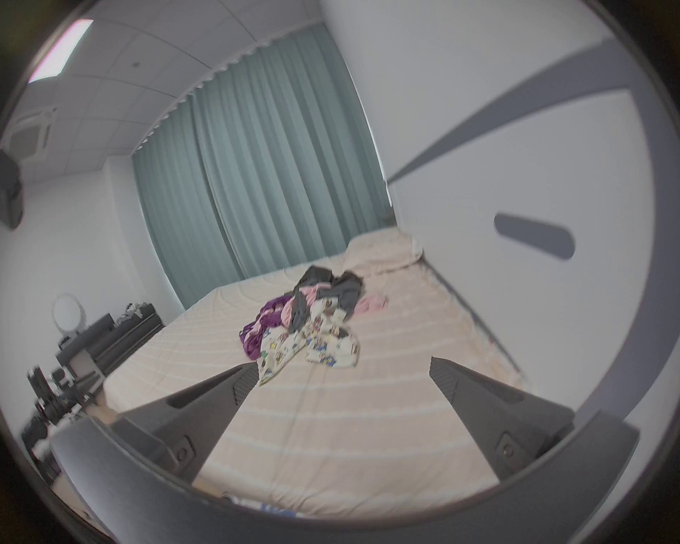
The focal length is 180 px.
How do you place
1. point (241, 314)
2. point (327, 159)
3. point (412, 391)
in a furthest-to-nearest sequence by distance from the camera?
point (327, 159) → point (241, 314) → point (412, 391)

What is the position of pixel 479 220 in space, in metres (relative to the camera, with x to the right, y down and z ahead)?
(0.285, -0.105, 0.308)

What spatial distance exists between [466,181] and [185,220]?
270.7cm

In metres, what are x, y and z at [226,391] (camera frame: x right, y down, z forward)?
(-0.047, 0.050, 0.062)

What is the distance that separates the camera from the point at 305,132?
141.1 cm

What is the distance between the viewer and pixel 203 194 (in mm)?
1702

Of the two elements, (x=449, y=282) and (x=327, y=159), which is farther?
(x=327, y=159)

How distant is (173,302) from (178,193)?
1.67 meters

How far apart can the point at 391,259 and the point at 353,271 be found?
194 millimetres

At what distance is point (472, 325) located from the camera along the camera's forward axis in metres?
0.39

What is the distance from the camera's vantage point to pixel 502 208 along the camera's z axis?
226 mm

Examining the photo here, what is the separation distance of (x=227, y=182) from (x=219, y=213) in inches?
14.41

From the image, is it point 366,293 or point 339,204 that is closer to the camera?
point 366,293

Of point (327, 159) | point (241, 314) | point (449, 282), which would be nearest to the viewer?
point (449, 282)

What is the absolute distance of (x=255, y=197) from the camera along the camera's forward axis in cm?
167.1

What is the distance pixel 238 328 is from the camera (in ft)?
2.56

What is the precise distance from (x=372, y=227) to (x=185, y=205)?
224.8 cm

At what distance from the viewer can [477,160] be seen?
249mm

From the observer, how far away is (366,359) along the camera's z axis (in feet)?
1.43

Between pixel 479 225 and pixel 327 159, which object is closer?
pixel 479 225

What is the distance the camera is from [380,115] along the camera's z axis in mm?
851

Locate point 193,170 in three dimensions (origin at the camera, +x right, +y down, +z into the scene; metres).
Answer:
(-1.693, -1.177, 1.609)

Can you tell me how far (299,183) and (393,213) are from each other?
897 mm
